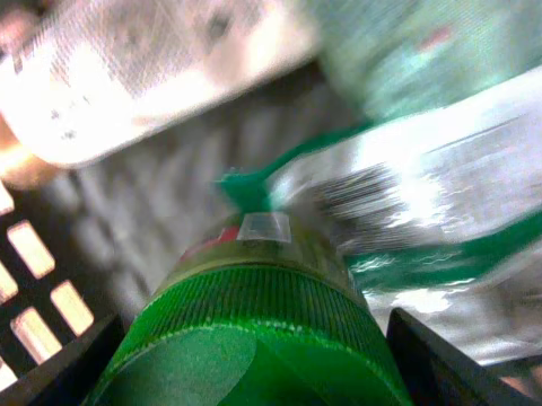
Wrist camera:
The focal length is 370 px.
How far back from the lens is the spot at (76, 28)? 11.8 centimetres
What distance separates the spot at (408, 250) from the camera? 13.3 centimetres
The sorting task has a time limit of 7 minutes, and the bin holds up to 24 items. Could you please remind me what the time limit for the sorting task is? The time limit for the sorting task is 7 minutes.
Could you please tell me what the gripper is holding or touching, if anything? A container with a green lid
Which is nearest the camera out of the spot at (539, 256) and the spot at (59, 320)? The spot at (539, 256)
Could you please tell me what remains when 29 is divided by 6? A remainder of 5
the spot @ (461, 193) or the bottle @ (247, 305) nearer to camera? The bottle
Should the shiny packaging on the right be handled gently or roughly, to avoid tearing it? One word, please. Gently
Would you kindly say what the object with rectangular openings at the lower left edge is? It is a dark grid-like item with rectangular holes, possibly a basket or crate.
